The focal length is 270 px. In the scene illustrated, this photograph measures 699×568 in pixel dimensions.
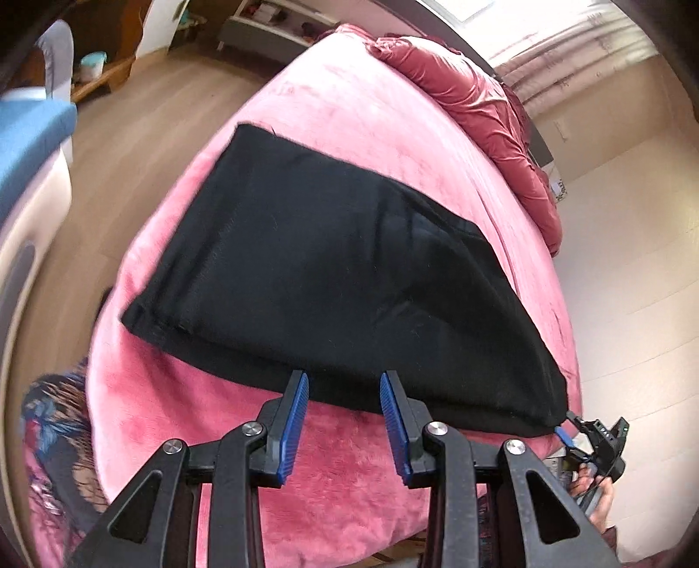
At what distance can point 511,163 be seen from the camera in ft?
3.209

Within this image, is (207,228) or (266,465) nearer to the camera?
(266,465)

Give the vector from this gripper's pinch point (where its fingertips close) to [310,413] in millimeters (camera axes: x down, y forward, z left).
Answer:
(40, 38, 22)

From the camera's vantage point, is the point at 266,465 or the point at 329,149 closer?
the point at 266,465

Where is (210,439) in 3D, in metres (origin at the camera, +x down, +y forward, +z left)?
(0.076, 0.121, 0.073)

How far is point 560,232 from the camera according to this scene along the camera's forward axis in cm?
127.8

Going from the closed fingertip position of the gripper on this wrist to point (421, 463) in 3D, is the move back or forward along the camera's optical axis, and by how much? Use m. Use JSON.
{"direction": "back", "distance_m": 0.068}

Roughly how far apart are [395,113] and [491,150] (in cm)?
83.1

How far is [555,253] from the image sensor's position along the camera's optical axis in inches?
55.23

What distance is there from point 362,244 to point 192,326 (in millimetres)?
138

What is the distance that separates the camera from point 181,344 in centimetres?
12.2

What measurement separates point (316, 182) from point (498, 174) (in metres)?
1.138

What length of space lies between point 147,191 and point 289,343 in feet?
2.457

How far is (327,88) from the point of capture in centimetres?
34.3

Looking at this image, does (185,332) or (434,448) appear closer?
(434,448)

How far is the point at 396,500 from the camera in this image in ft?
0.570

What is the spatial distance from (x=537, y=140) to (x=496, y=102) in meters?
1.059

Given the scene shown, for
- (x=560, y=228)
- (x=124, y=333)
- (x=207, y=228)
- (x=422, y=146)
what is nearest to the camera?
(x=124, y=333)

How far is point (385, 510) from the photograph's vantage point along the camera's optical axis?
16.5cm

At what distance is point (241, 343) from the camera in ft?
0.444

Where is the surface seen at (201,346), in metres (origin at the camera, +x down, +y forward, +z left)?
(0.023, 0.128, 0.076)

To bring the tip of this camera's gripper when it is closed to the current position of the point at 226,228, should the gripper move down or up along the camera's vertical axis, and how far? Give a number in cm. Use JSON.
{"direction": "up", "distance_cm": 8.2}

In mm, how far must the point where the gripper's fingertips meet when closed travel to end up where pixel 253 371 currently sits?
51

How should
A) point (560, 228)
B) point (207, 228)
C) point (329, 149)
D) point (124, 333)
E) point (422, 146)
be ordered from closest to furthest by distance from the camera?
1. point (124, 333)
2. point (207, 228)
3. point (329, 149)
4. point (422, 146)
5. point (560, 228)

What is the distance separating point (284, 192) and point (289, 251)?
0.178 ft

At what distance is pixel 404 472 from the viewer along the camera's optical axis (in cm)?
6.2

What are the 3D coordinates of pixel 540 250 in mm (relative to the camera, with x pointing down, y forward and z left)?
(-235, 941, -879)
